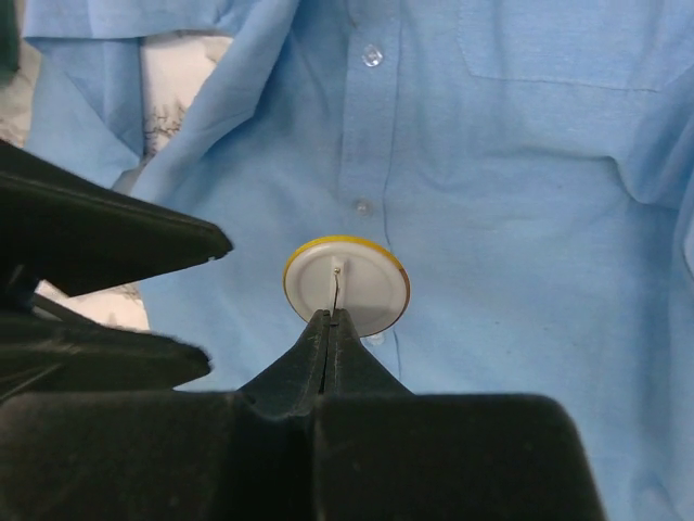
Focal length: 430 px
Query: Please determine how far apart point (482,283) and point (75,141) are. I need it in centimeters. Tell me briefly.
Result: Just about 32.3 cm.
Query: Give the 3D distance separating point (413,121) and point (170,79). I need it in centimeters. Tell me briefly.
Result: Looks like 18.4 cm.
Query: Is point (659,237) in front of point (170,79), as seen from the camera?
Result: yes
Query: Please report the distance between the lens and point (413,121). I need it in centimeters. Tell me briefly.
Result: Around 23.4 cm.
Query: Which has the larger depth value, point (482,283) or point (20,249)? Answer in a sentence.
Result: I think point (482,283).
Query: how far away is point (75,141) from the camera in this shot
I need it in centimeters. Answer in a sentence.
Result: That's 33.2 cm.
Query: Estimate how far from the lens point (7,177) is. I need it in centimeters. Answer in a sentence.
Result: The depth is 12.4 cm.
